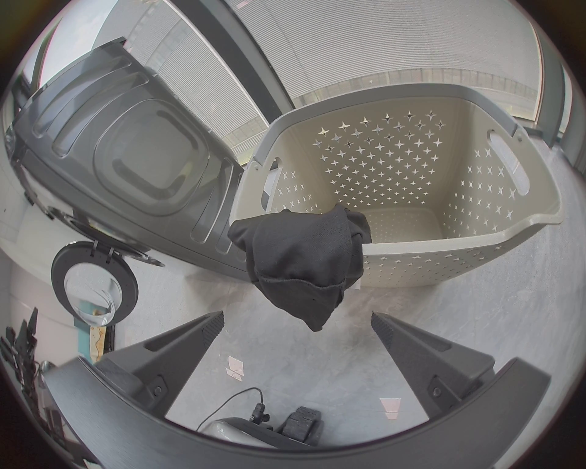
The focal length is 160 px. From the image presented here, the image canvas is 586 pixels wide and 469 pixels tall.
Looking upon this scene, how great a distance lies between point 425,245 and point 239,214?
0.648 ft

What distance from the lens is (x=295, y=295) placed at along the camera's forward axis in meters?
0.133

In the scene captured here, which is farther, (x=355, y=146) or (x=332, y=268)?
(x=355, y=146)

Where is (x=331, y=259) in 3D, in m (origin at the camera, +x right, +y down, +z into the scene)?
(0.028, 0.019, 0.113)

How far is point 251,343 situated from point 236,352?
0.080m

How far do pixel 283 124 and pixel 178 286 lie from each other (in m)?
1.022

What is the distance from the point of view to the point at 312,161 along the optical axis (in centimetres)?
33.5

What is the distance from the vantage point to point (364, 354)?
32.0 centimetres

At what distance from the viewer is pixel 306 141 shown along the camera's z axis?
0.295m

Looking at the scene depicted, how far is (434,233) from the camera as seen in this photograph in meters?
0.352

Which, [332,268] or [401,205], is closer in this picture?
[332,268]

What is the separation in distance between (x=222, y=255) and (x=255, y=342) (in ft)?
1.037

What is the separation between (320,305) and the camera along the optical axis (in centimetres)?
13.9

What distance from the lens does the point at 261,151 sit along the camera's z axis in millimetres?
240

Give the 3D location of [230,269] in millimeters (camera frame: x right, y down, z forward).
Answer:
(-188, 106, 455)

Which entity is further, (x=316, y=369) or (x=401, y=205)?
(x=401, y=205)

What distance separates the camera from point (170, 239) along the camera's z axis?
0.301m

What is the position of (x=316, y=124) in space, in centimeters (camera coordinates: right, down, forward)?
(4.4, -20.7, 26.2)

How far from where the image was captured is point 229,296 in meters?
0.597

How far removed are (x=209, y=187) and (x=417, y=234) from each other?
609mm

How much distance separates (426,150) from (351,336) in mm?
467

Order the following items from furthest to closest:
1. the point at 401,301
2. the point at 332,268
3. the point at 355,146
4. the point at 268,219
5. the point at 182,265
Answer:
the point at 182,265, the point at 401,301, the point at 355,146, the point at 268,219, the point at 332,268

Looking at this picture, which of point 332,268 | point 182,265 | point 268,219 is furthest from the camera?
point 182,265
